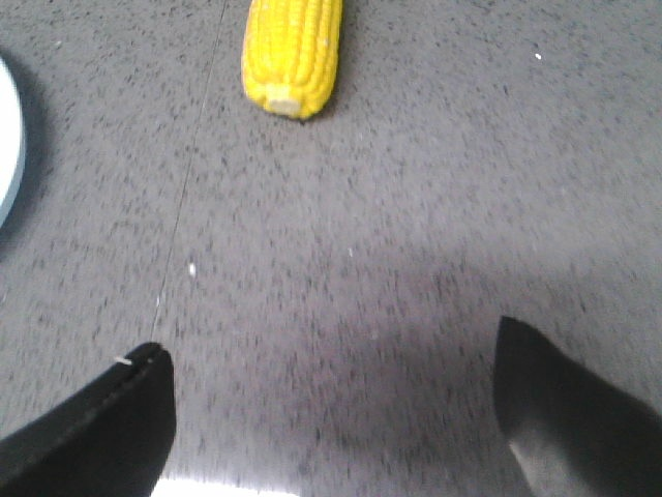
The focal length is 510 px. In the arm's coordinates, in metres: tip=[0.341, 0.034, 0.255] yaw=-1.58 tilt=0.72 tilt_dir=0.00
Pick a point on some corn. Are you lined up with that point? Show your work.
Corn: at (291, 40)
Going straight down, the gripper lands at: (345, 405)
Offset right in the picture ≈ -0.022 m
Offset up in the picture ≈ 0.178 m
Picture right, in the arm's axes = (cos(yaw), sin(yaw)) = (cos(-1.58), sin(-1.58)) = (-0.009, -1.000)
Picture up, in the arm's axes = (-sin(yaw), cos(yaw)) = (1.000, -0.009)
Move = offset right · picture right + offset up · picture up = -0.022 · (-0.009, -1.000) + 0.178 · (1.000, -0.009) = (0.178, 0.020) m
Target = tip + move = (0.341, 0.034) + (0.178, 0.020) = (0.519, 0.054) m
Length of the move = √(0.178² + 0.020²) = 0.179 m
Lined up (within 0.02 m)? 0.179 ≥ 0.02, so no
